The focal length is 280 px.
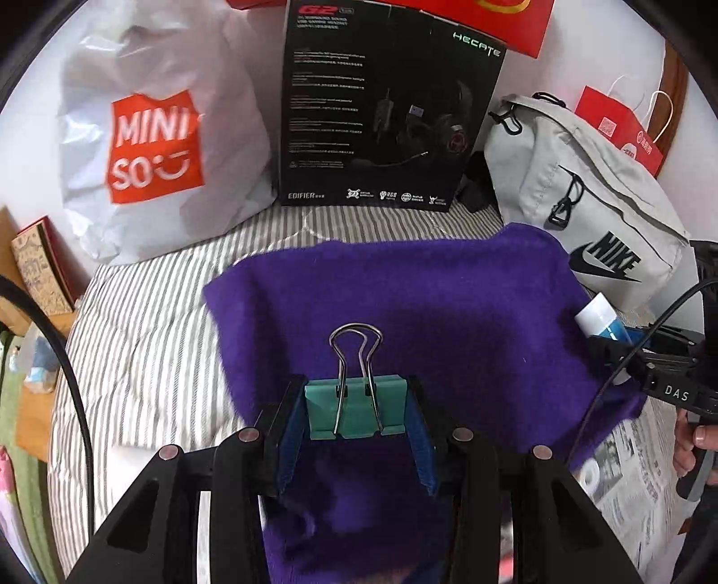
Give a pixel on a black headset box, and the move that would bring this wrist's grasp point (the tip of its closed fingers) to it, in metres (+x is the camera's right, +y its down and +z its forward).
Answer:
[381, 117], offset (0.026, -0.221, 0.085)

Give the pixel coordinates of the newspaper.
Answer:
[637,476]

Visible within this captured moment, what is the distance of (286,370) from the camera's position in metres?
0.17

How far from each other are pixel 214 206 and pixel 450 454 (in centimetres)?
24.7

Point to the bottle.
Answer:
[601, 317]

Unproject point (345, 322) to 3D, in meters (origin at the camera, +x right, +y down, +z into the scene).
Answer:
(-0.007, 0.007, 0.203)

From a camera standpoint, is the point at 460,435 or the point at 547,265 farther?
the point at 547,265

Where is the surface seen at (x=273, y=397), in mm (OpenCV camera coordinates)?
(-46, 48, 145)

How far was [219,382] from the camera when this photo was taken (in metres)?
0.17

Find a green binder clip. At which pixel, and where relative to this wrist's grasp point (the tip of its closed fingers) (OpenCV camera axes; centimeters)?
(356, 407), offset (0.1, 0.3, -2.4)

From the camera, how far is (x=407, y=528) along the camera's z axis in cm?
12.4

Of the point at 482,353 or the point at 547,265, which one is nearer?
the point at 482,353

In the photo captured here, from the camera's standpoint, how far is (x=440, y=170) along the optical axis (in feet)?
0.90

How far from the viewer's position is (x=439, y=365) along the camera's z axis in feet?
0.63

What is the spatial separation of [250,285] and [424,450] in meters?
0.15

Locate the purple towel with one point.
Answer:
(404, 310)

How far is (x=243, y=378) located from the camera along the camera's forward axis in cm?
13.8

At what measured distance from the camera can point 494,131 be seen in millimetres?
273

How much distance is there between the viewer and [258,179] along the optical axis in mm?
245

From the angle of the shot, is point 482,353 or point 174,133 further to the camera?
point 482,353

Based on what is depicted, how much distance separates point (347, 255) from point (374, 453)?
0.458 feet

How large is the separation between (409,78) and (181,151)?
8.01 inches

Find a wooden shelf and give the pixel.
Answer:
[39,424]
